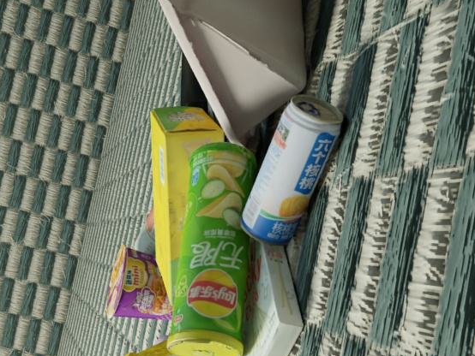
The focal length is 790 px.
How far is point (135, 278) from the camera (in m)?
1.114
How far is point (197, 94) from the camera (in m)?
1.127
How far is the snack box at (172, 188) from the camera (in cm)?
94.9
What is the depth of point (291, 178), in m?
0.693
